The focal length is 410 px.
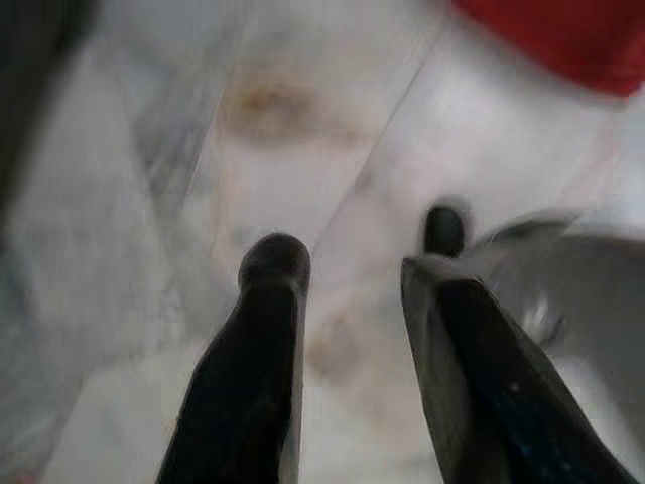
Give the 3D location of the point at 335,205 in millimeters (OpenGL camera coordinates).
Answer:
(20, 55, -643)

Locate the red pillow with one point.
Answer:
(554, 35)

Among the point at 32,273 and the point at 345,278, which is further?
the point at 32,273

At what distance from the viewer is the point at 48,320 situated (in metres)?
0.790

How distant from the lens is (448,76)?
592mm

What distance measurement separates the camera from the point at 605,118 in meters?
0.573

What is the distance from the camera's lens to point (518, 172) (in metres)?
0.596

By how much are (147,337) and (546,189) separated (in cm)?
70.2

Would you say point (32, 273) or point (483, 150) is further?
point (32, 273)

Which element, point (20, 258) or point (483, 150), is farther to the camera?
point (20, 258)

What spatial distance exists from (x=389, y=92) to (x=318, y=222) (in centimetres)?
22.3

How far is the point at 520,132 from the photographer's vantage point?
0.588m

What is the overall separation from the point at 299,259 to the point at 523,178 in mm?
594

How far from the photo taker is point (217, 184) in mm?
664

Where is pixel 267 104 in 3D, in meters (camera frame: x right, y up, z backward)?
(-0.085, 0.211, -0.635)

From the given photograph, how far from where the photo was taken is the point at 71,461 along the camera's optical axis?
2.791 feet

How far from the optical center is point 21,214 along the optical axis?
2.600 ft

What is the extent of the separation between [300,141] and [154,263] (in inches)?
12.89
